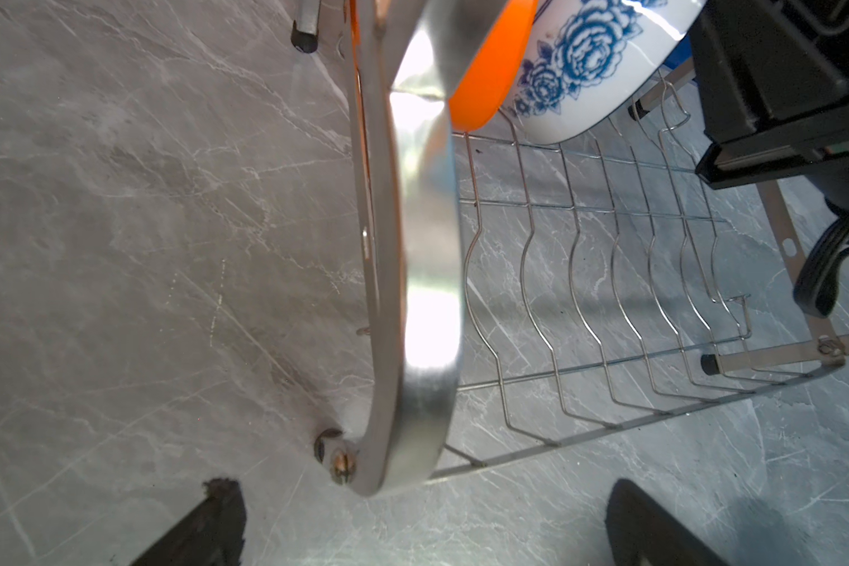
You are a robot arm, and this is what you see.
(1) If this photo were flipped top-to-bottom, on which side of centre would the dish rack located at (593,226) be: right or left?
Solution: Right
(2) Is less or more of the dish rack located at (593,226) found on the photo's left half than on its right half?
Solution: Less
